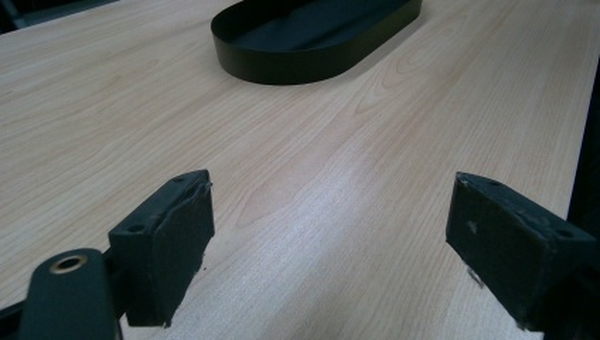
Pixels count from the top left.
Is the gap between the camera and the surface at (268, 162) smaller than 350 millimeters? yes
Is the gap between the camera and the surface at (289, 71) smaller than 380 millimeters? yes
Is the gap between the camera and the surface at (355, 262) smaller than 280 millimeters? yes
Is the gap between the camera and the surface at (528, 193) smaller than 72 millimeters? no
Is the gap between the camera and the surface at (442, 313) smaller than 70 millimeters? no
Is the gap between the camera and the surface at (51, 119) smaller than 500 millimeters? yes
